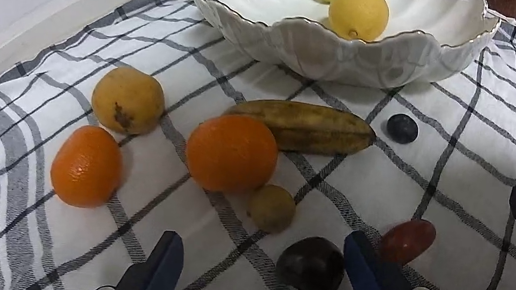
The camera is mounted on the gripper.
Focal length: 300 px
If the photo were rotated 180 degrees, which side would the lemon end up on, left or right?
left
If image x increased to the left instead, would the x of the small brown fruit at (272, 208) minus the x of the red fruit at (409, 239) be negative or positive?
positive
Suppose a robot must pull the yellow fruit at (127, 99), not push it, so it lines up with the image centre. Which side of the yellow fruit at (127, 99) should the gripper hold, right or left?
right
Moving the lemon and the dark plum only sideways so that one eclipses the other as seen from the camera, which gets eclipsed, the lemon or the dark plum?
the lemon
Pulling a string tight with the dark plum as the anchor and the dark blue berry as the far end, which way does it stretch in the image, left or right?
right
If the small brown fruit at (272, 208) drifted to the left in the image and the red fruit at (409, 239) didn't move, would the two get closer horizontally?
no
